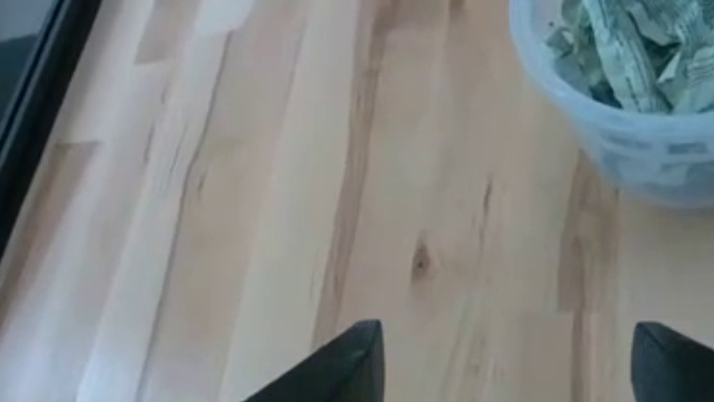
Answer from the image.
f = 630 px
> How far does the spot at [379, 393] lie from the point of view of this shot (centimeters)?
about 9.9 cm
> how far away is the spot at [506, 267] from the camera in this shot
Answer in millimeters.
about 251 mm
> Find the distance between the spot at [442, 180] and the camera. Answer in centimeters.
about 28.4 cm
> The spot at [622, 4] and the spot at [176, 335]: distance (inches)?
about 9.7 in
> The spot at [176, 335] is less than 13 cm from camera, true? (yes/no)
no
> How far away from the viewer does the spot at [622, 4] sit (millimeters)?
about 193 mm
